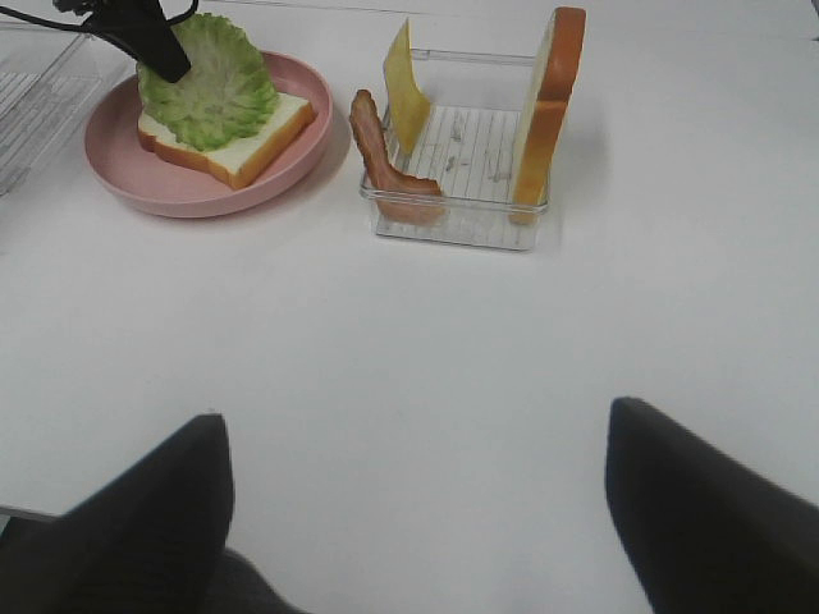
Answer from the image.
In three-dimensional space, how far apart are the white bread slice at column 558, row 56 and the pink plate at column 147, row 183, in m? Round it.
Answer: About 0.33 m.
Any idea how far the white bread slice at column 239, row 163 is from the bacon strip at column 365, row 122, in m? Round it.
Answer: About 0.12 m.
